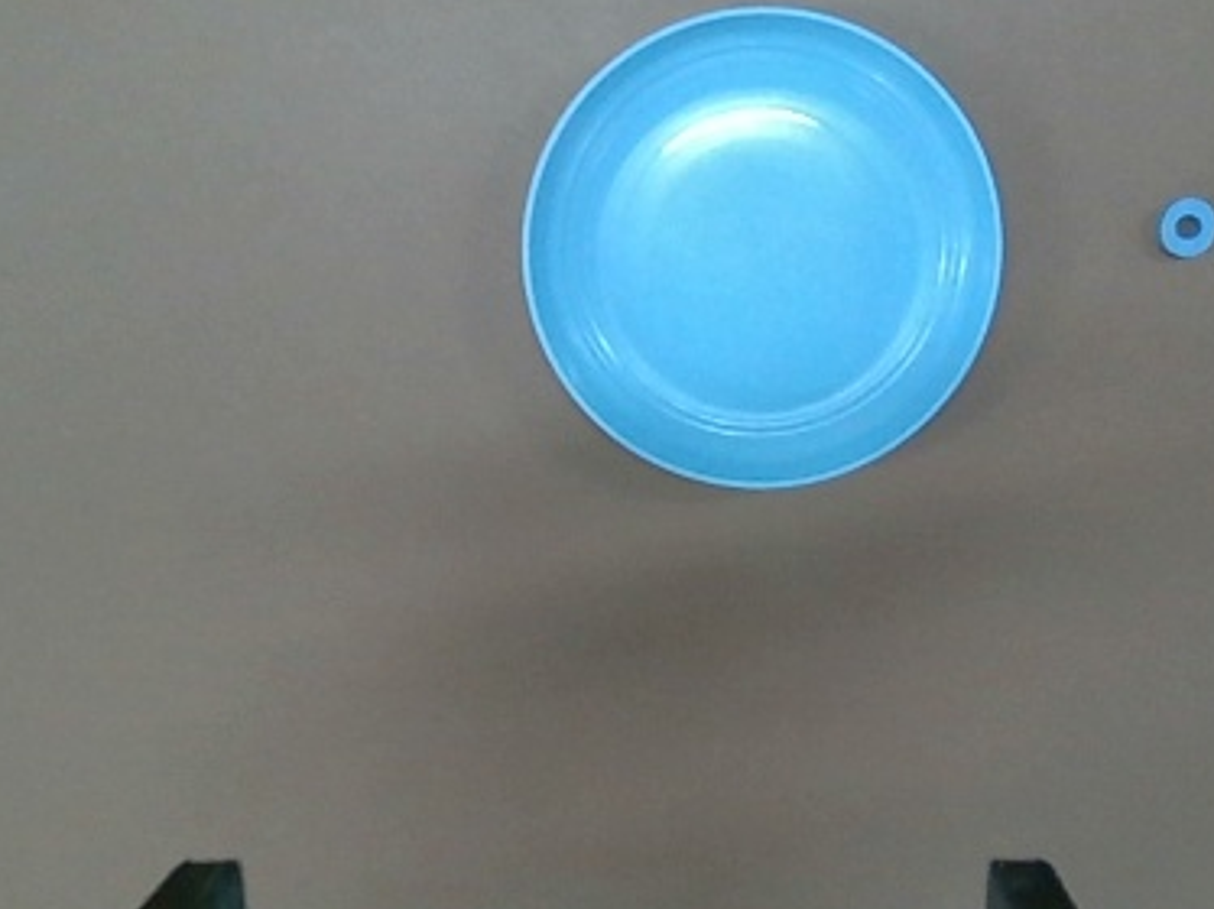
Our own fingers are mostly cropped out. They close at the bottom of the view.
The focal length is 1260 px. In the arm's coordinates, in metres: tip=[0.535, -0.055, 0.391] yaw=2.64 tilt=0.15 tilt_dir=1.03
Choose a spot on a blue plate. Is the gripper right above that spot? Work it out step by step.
Blue plate: at (764, 238)
Spot straight below the gripper: (679, 347)
Error right in the picture: about 0.038 m
Error up in the picture: about 0.046 m
Picture right, in the arm's axes = (cos(yaw), sin(yaw)) = (cos(2.64), sin(2.64)) = (-0.877, 0.481)
Picture up, in the arm's axes = (-sin(yaw), cos(yaw)) = (-0.481, -0.877)
Move = error right * picture right + error up * picture up = 0.038 * (-0.877, 0.481) + 0.046 * (-0.481, -0.877) = (-0.055, -0.022) m
Target = tip + move = (0.535, -0.055) + (-0.055, -0.022) = (0.480, -0.077) m
Distance to move = sqrt((-0.055)^2 + (-0.022)^2) = 0.059 m
Lined up (within 0.02 m)? 0.059 >= 0.02, so no
